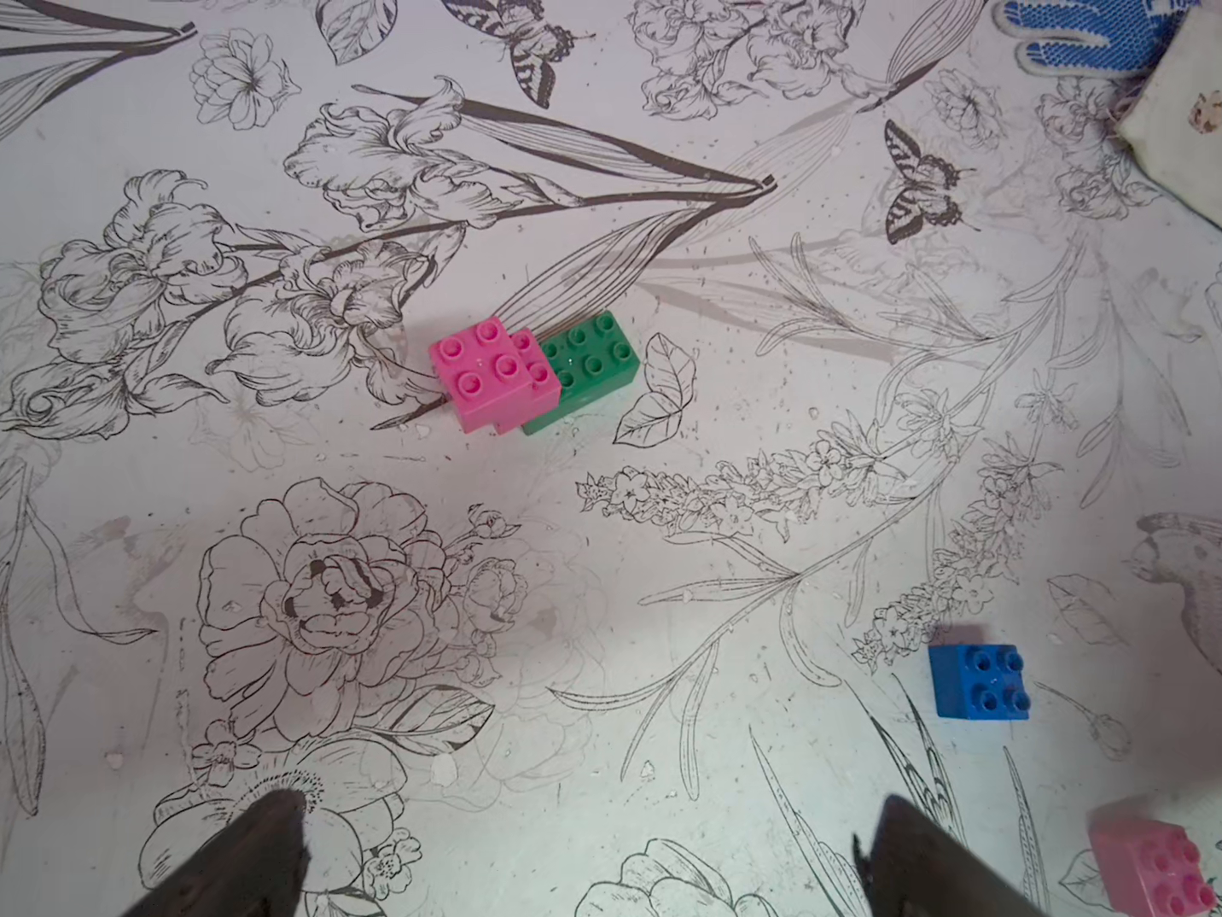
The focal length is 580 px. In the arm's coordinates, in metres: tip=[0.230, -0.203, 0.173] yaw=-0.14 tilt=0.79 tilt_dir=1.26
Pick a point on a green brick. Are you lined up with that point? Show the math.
Green brick: pixel (590, 354)
Where the gripper would land if lowered straight down: (528, 749)
Gap right in the picture: about 0.024 m
Gap up in the picture: about 0.168 m
Picture right, in the arm's axes = (cos(yaw), sin(yaw)) = (cos(-0.14), sin(-0.14)) = (0.990, -0.140)
Picture up, in the arm's axes = (-sin(yaw), cos(yaw)) = (0.140, 0.990)
Move = gap right * picture right + gap up * picture up = 0.024 * (0.990, -0.140) + 0.168 * (0.140, 0.990) = (0.047, 0.163) m
Target = tip + move = (0.230, -0.203) + (0.047, 0.163) = (0.277, -0.040) m
Length of the move = sqrt(0.047^2 + 0.163^2) = 0.170 m
Lined up (within 0.02 m)? 0.170 >= 0.02, so no
